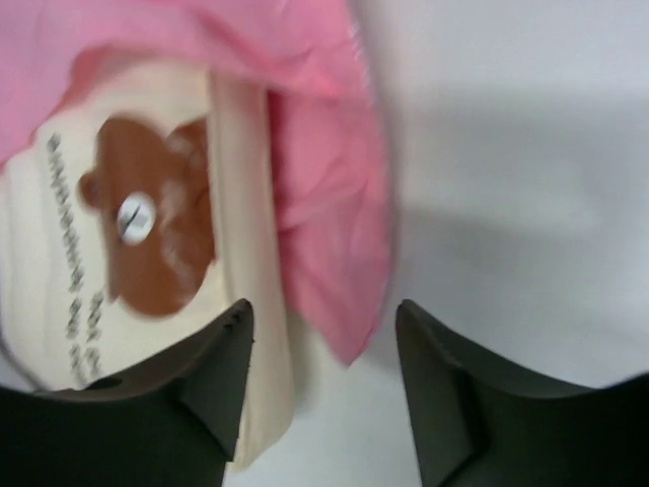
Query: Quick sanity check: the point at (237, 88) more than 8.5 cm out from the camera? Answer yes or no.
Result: Yes
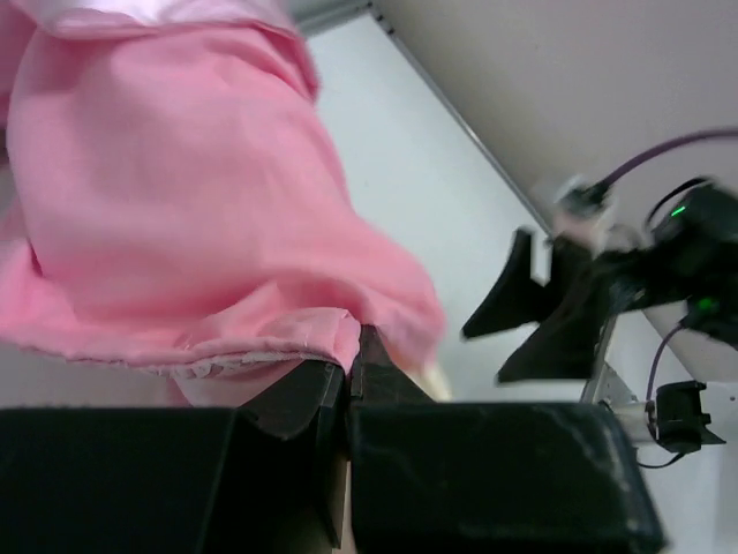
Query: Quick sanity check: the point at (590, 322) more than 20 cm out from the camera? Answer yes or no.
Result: Yes
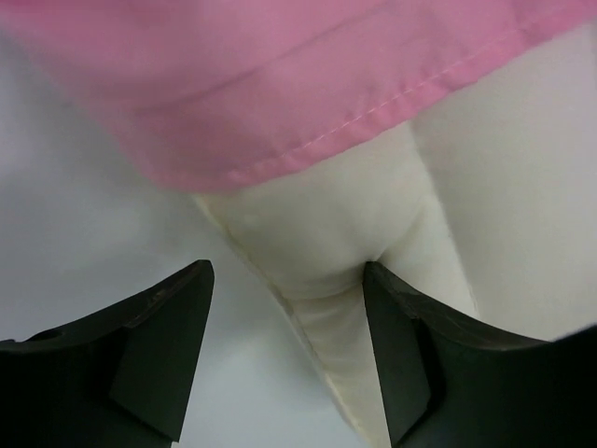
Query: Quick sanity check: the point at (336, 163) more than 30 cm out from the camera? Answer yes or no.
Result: No
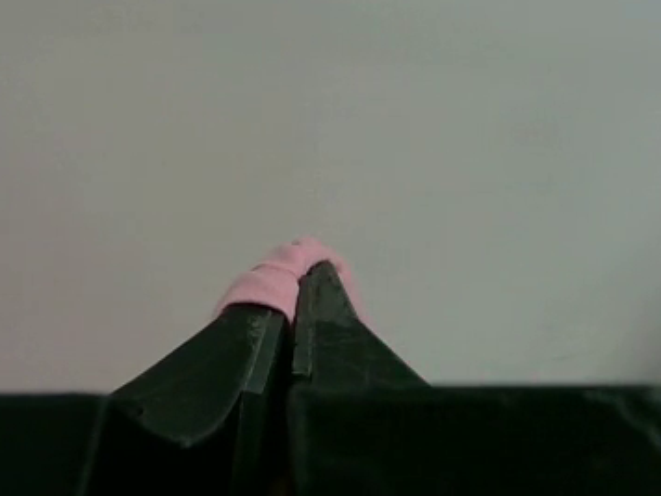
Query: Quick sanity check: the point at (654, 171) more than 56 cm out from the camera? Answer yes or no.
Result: Yes
